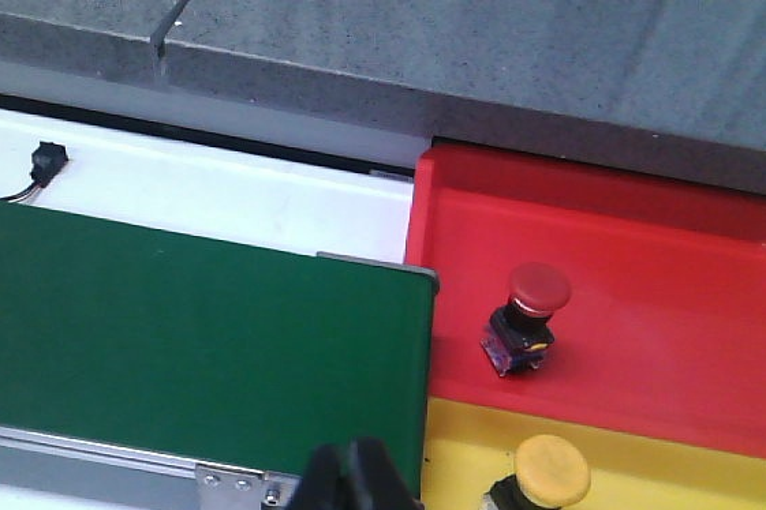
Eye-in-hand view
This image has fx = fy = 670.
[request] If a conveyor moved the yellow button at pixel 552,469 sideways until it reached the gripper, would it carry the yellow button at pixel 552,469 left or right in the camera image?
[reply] left
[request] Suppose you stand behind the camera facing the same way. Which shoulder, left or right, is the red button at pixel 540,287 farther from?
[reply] left
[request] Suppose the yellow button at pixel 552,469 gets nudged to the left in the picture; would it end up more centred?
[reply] yes
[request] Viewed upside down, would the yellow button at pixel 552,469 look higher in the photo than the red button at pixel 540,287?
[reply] yes
